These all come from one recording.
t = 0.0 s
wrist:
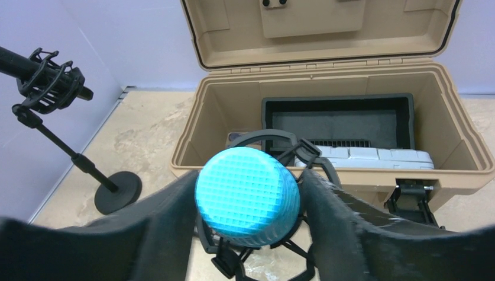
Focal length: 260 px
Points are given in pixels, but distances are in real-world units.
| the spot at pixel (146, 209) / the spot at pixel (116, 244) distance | 2.2 centimeters. |
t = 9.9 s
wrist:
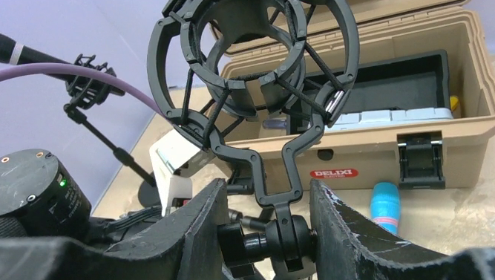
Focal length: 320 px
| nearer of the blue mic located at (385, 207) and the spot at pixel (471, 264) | The spot at pixel (471, 264). |
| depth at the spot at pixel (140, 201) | 76.4 centimeters. |
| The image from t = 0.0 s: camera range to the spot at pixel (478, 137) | 33.1 centimeters. |
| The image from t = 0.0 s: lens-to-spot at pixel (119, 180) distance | 60.8 centimeters. |
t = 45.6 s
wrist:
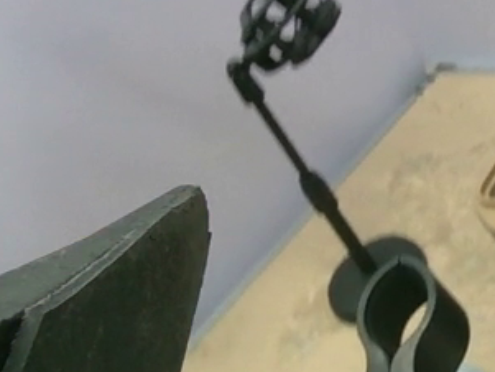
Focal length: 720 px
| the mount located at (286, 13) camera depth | 57.3 centimeters. |
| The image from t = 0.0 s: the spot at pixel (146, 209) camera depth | 8.4 centimeters. |
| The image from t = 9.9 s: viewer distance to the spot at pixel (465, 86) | 47.9 centimeters. |
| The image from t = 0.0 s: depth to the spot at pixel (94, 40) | 76.5 centimeters. |
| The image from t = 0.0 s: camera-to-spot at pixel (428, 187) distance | 32.3 centimeters. |
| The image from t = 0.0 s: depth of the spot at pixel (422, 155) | 36.5 centimeters. |
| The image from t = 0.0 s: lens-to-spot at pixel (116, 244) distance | 6.2 centimeters. |
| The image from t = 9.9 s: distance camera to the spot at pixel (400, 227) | 47.7 centimeters. |
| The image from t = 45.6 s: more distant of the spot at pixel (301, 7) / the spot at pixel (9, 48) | The spot at pixel (9, 48). |
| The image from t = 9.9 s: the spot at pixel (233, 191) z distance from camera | 48.9 centimeters. |
